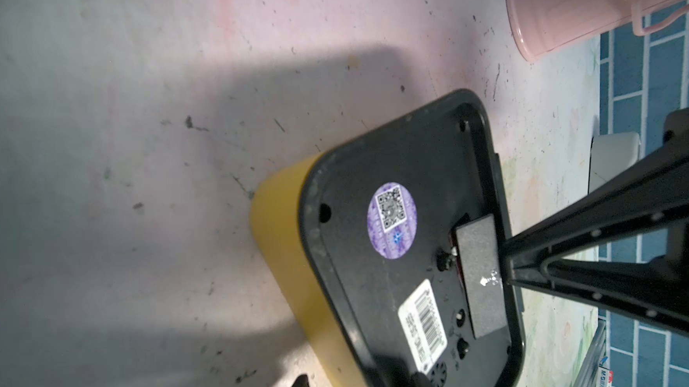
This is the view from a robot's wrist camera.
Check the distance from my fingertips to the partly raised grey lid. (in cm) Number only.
6.4
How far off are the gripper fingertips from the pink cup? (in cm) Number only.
26.2
